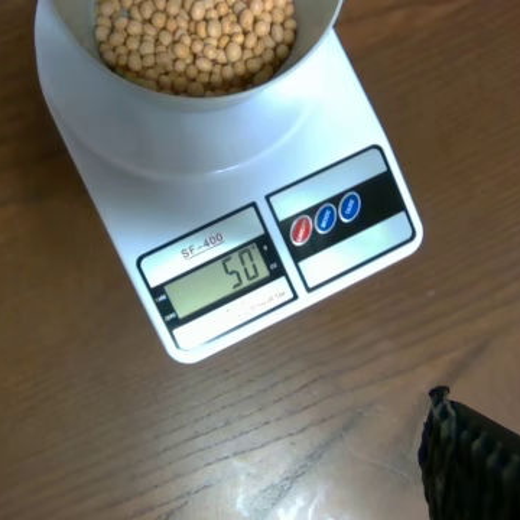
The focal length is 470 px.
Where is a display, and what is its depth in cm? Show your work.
Position in the image: (234, 272)
Edge pixels: (172, 301), (262, 259)
Apparent span = sqrt((262 - 172)^2 + (301 - 259)^2) = 99 px
Actual span: about 5.1 cm
Depth = focal length * actual span / apparent span = 470 * 5.1 / 99 = 24.2 cm
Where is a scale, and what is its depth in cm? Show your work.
Position in the image: (250, 194)
Edge pixels: (91, 194), (351, 69)
Apparent span = sqrt((351 - 91)^2 + (194 - 69)^2) = 288 px
Actual span: about 15.0 cm
Depth = focal length * actual span / apparent span = 470 * 15.0 / 288 = 24.5 cm
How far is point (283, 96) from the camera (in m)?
0.23
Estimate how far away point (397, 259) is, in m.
0.25
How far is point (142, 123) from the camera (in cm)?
21.5
